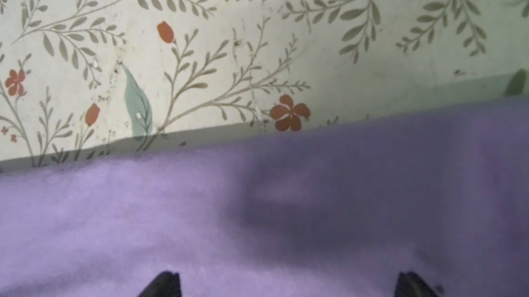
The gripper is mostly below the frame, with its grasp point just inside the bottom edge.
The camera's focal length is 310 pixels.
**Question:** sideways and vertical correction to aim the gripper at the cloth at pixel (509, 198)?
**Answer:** 7.2cm to the right, then 1.9cm up

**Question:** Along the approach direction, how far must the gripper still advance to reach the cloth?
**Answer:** 1.5cm

